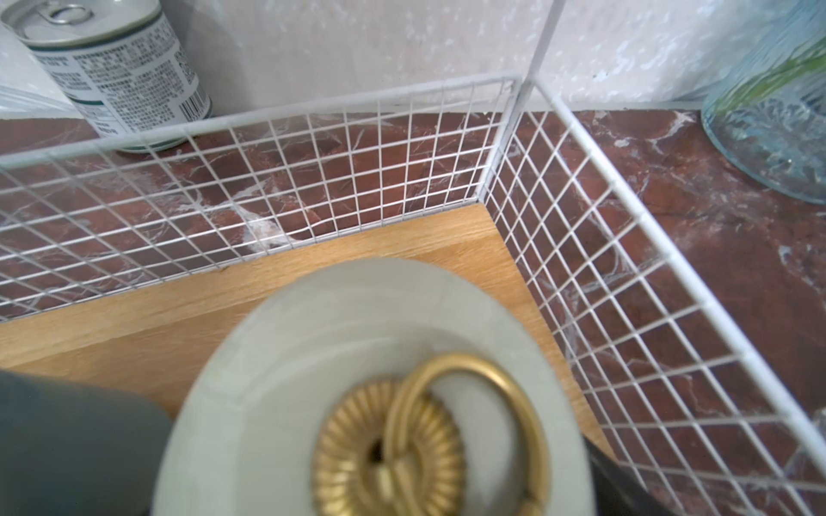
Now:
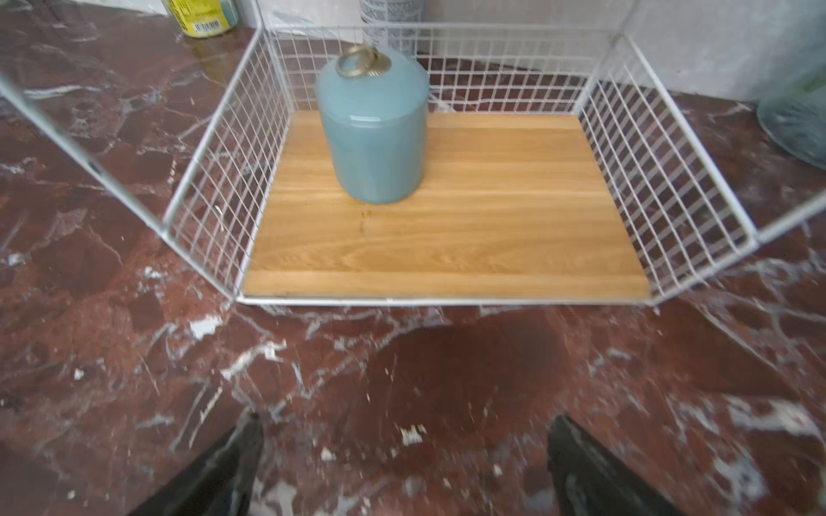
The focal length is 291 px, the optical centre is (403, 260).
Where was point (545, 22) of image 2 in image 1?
[400, 37]
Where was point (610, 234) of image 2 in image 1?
hidden
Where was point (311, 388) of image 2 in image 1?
out of view
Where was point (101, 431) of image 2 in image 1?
out of view
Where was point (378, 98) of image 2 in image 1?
out of view
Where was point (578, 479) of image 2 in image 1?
on the gripper
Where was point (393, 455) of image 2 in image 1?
out of view
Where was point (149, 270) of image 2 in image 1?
out of view
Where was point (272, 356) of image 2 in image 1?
out of view
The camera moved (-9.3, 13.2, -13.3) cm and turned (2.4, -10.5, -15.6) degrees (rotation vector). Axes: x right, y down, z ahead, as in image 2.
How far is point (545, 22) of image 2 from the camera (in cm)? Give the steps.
Match in image 1: (400, 37)
Lens distortion: small, but non-square pixels can throw off triangulation
Depth ≈ 34.8 cm
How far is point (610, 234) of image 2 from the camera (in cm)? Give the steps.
Match in image 1: hidden, so can't triangulate
Depth ≈ 22.8 cm
